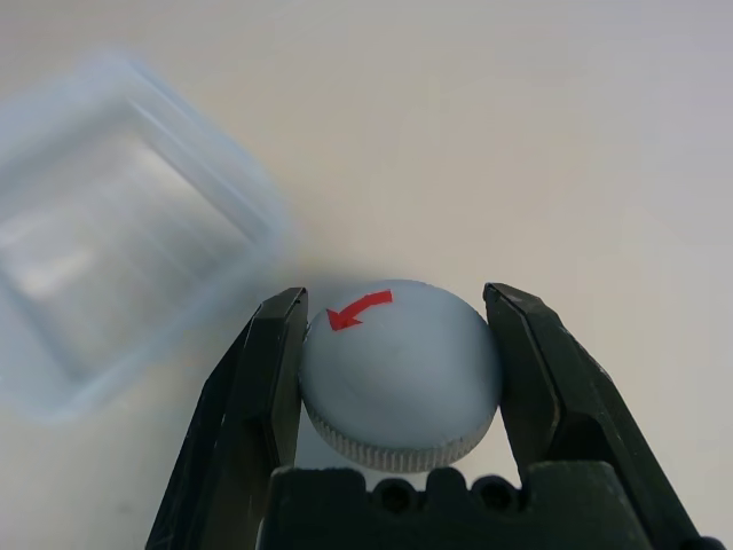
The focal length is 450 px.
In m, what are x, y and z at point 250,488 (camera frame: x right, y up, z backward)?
(-0.019, -0.037, -0.078)

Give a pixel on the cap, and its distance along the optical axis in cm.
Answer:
(400,356), 10.5 cm

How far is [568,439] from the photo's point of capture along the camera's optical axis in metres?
0.081

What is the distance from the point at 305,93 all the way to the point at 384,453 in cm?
20.5

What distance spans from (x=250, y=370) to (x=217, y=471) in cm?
2.3

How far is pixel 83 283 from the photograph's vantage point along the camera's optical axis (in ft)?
0.612

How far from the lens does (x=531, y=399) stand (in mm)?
92

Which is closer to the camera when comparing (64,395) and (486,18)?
(64,395)

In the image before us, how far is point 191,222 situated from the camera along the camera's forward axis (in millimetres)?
203

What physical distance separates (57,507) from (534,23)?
0.343 metres

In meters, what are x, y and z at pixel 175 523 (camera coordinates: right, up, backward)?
(-0.026, -0.035, -0.063)

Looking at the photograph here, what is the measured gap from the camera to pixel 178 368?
170 mm

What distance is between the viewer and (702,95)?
252 millimetres

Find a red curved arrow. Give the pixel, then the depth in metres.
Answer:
[361,309], 0.116 metres

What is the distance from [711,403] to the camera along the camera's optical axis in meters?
0.168

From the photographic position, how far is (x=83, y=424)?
16.0 cm

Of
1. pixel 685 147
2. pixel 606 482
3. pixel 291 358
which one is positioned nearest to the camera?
pixel 606 482

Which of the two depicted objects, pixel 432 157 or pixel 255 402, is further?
pixel 432 157

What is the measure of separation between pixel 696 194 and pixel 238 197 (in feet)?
0.722
